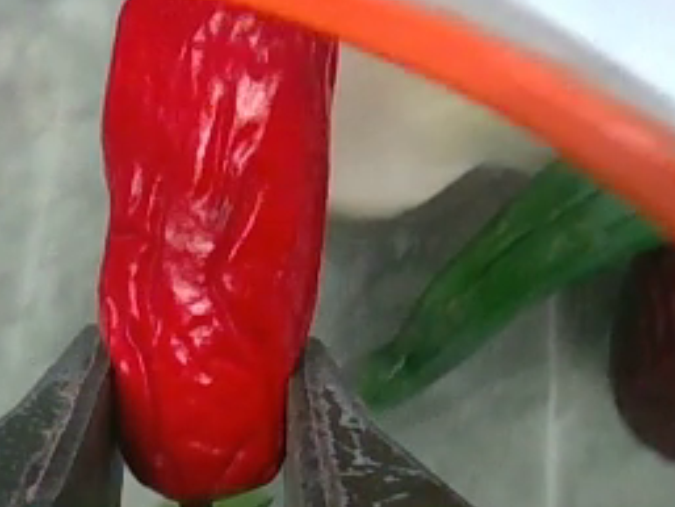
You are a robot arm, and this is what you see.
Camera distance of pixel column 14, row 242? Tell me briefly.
19.1 cm.

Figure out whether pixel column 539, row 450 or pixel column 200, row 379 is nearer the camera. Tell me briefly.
That would be pixel column 200, row 379.

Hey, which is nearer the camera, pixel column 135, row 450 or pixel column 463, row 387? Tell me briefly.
It looks like pixel column 135, row 450 is nearer.

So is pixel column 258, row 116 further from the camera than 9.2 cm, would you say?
yes

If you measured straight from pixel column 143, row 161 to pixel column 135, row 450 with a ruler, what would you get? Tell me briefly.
That's roughly 3.8 cm.

